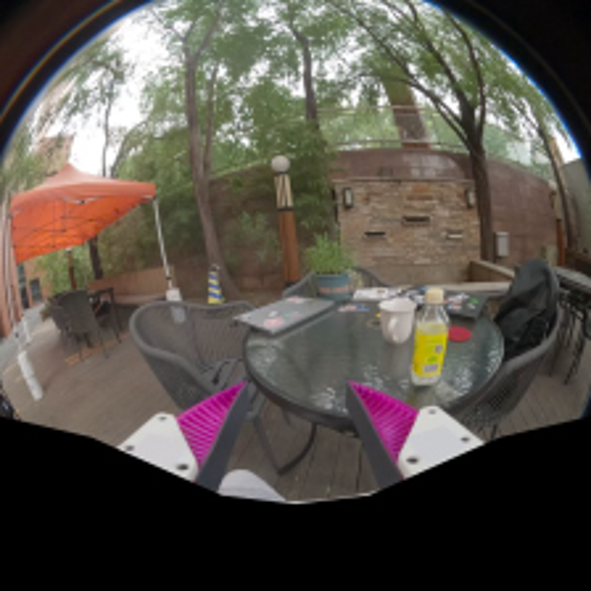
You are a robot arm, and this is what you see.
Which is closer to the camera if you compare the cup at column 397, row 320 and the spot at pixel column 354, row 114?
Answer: the cup at column 397, row 320
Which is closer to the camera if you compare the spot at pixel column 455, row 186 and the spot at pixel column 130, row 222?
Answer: the spot at pixel column 455, row 186
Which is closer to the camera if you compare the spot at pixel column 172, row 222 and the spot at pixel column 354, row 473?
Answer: the spot at pixel column 354, row 473
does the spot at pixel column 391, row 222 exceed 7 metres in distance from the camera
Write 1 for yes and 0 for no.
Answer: 0
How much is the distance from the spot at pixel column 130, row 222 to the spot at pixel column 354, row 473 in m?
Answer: 4.93 metres
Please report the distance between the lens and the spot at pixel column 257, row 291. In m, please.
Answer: 3.62 metres
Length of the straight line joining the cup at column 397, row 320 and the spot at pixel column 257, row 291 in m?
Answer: 3.26 metres
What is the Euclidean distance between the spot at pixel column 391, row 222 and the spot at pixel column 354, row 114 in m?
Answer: 2.03 metres
